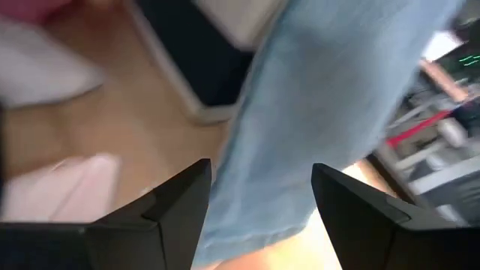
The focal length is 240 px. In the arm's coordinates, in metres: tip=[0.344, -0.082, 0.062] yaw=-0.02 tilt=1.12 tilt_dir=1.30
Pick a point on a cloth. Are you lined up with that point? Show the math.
Cloth: pixel (355, 48)
Going straight down, the gripper lands at: (196, 231)
Gap right in the image ≈ 0.031 m
Gap up in the image ≈ 0.060 m
Image right, in the arm's axes = (cos(yaw), sin(yaw)) = (cos(-0.02), sin(-0.02)) = (1.000, -0.020)
Image up, in the arm's axes = (-sin(yaw), cos(yaw)) = (0.020, 1.000)
Move = gap right × image right + gap up × image up = 0.031 × (1.000, -0.020) + 0.060 × (0.020, 1.000) = (0.032, 0.059) m
Goal = tip + move = (0.344, -0.082) + (0.032, 0.059) = (0.376, -0.023) m
Length of the move = √(0.032² + 0.059²) = 0.067 m
Lined up (within 0.02 m)? 0.067 ≥ 0.02, so no
